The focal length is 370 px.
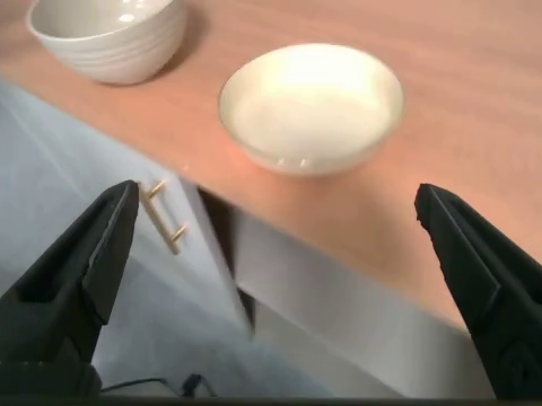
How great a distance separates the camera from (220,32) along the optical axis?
420 mm

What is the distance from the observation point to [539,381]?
7.2 centimetres

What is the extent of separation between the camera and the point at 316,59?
33.5cm

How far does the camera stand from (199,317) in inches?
40.13

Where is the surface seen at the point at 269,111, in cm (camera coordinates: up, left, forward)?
(8.0, 0.2, 32.0)

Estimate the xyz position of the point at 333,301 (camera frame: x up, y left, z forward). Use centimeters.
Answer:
(-16.1, -10.2, 60.8)

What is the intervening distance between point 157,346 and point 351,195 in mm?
902

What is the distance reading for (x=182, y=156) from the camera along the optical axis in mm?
294

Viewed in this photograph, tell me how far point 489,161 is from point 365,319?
0.374m

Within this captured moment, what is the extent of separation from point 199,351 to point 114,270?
962mm

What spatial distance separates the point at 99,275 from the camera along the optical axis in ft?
0.287

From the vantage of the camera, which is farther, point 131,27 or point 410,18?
point 410,18

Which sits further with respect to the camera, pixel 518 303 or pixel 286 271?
pixel 286 271

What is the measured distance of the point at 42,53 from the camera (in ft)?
1.340

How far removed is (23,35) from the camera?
1.443ft

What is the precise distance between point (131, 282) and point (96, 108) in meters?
0.863

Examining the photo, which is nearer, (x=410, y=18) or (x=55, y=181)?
(x=410, y=18)

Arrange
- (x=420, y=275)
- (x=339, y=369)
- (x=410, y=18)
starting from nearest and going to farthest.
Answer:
(x=420, y=275) < (x=410, y=18) < (x=339, y=369)

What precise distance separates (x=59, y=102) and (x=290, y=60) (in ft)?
0.747

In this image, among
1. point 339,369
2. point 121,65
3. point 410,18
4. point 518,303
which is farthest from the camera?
point 339,369

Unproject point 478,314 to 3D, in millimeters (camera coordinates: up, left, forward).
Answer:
(-27, -50, 91)

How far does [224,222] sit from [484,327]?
0.635m

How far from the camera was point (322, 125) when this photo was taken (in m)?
0.311
